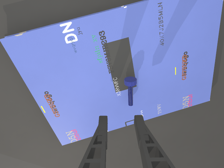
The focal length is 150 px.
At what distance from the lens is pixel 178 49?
176 mm

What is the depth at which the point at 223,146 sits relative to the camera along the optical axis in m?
0.31

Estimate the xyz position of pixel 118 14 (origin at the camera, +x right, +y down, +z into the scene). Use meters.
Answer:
(0.006, -0.066, 0.147)

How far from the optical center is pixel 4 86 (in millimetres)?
172

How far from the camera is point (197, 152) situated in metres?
0.31

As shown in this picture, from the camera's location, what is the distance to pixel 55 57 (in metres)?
0.15

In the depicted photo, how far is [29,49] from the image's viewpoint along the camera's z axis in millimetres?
147

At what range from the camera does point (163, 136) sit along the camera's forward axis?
263 millimetres

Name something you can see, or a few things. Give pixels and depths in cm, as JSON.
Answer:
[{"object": "bolt", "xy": [130, 83], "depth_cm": 17.0}, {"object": "book", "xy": [115, 51], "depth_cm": 16.3}]

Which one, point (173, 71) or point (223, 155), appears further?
point (223, 155)

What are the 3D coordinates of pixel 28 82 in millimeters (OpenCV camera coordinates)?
(-87, -2, 162)

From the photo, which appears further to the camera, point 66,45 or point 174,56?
point 174,56

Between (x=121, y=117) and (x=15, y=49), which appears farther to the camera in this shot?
(x=121, y=117)

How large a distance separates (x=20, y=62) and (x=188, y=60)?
0.18 metres

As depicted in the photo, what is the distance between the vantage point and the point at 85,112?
19.4cm

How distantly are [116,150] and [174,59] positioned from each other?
0.17 meters

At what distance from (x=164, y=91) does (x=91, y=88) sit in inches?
3.74

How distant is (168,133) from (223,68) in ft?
0.42
